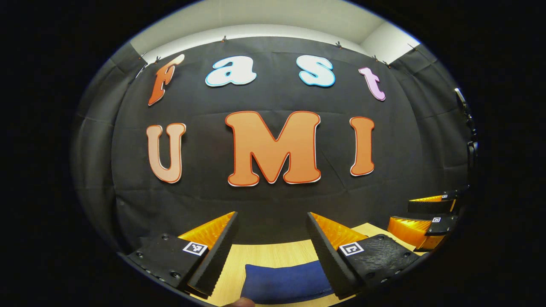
the point at [248, 157] z-depth (m): 0.478
camera depth of the point at [229, 192] (m): 0.488
the point at [302, 160] distance to camera (m): 0.505
point-to-point distance the point at [259, 178]–the point at [302, 160] (m): 0.176
